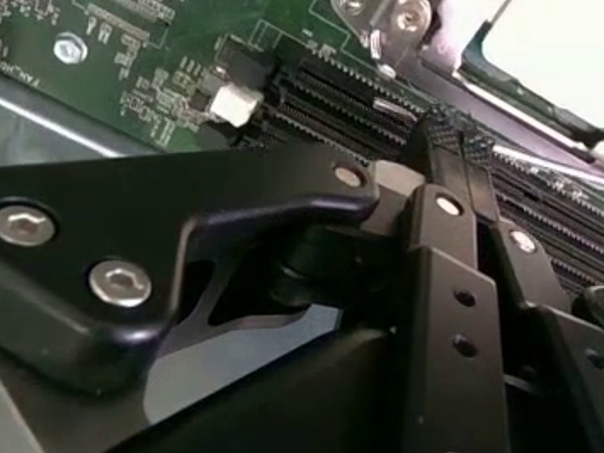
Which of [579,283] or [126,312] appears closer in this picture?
[126,312]

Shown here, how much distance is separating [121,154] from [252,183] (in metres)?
0.089

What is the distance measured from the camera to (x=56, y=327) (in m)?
0.070

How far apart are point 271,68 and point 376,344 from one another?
80mm

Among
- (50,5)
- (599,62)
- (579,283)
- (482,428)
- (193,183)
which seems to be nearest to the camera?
(482,428)

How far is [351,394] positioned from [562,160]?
0.111 metres

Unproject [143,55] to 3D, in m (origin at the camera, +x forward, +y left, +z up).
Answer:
(0.167, 0.038, 0.041)

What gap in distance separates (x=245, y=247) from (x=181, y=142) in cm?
8.7

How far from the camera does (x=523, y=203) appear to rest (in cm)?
17.3

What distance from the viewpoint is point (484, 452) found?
0.067 m

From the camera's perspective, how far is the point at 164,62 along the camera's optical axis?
167 millimetres

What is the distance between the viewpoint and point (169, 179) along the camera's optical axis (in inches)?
3.68

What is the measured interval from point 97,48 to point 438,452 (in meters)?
0.137

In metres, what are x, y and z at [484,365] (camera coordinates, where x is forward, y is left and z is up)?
(0.079, -0.022, -0.017)

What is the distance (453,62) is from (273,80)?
40 mm

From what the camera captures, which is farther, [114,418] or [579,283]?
[579,283]

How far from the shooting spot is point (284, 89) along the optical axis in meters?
0.152

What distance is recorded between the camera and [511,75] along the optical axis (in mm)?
146

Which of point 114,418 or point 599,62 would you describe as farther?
point 599,62

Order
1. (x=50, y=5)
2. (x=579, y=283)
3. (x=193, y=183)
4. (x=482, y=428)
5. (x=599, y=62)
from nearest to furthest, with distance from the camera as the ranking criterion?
1. (x=482, y=428)
2. (x=193, y=183)
3. (x=599, y=62)
4. (x=50, y=5)
5. (x=579, y=283)

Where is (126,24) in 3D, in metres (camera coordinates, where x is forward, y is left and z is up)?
(0.163, 0.041, 0.047)

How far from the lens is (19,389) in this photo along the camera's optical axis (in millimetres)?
72

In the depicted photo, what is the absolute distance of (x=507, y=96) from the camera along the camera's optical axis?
152mm
